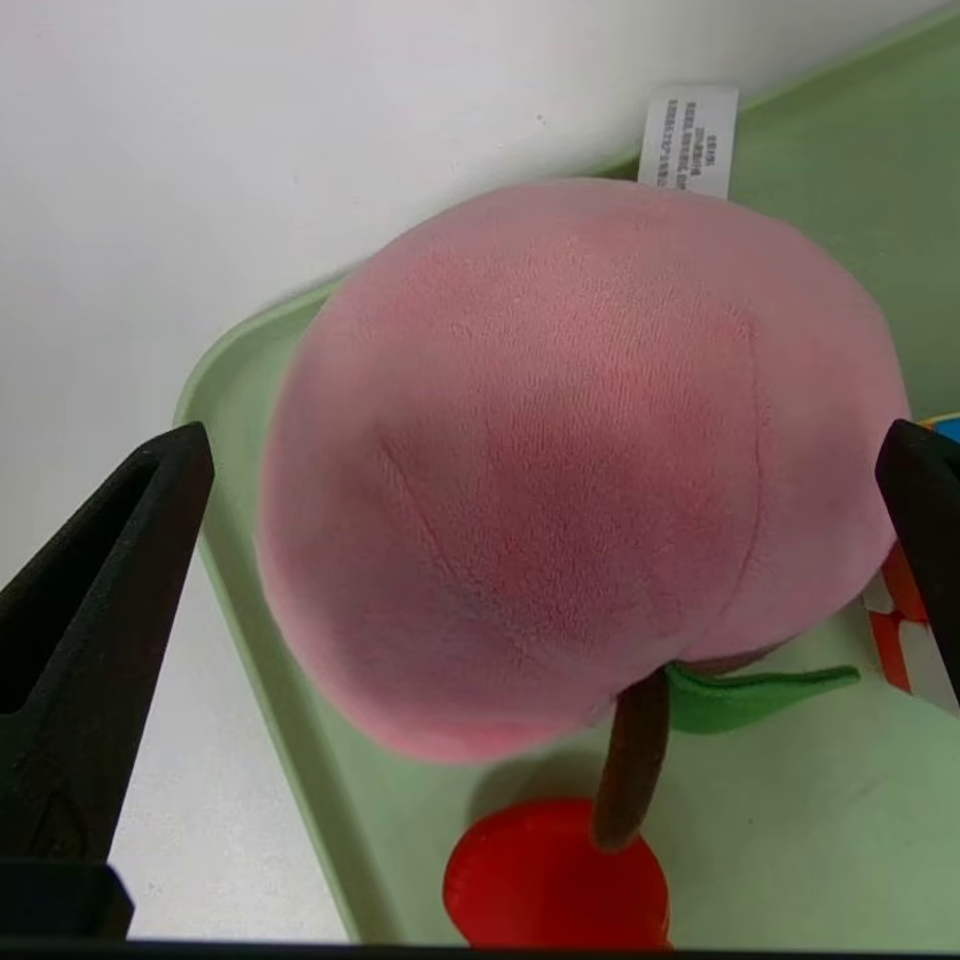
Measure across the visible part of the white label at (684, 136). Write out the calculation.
Physical span ≈ 2.1 cm
Edge pixels: (643, 130), (735, 144)
Apparent span = sqrt((735 - 643)^2 + (144 - 130)^2) = 93 px
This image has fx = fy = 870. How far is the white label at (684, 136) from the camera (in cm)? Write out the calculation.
Distance = focal length * physical span / apparent span = 870 * 2.1 / 93 = 19.6 cm
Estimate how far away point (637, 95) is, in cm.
21.5
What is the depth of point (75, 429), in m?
0.23
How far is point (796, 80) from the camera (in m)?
0.21
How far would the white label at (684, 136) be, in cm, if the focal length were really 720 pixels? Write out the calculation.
Distance = focal length * physical span / apparent span = 720 * 2.1 / 93 = 16.3 cm
